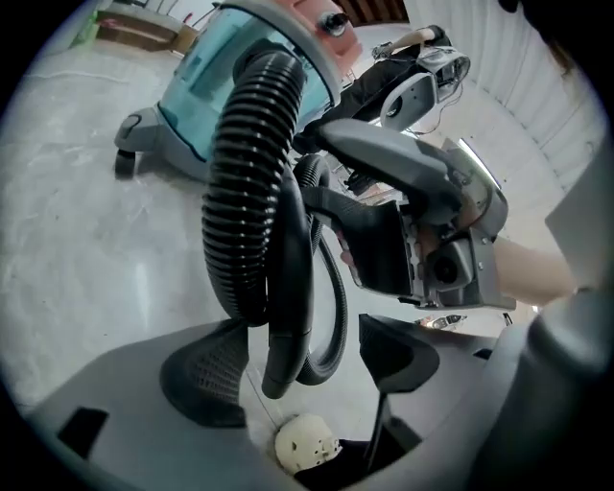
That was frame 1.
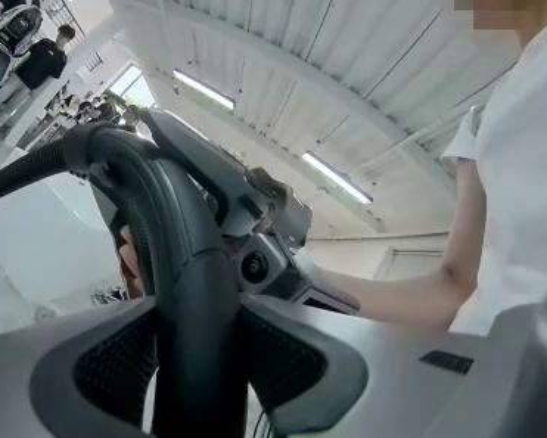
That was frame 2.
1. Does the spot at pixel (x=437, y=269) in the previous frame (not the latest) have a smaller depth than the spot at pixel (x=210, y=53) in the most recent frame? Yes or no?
yes
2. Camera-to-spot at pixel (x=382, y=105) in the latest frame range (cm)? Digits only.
215.8
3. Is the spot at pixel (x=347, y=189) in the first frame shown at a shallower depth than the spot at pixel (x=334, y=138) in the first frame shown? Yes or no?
no
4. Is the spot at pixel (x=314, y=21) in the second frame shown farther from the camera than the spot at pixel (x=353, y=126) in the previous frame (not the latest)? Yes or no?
yes
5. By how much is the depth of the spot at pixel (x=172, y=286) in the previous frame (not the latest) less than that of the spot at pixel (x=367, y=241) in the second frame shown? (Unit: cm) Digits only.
455.7
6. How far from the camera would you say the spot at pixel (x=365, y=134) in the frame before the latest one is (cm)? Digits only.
7.7
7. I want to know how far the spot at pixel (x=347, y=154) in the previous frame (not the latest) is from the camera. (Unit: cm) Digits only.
8.5
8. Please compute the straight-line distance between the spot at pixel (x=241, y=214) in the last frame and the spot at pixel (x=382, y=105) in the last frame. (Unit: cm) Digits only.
256.6
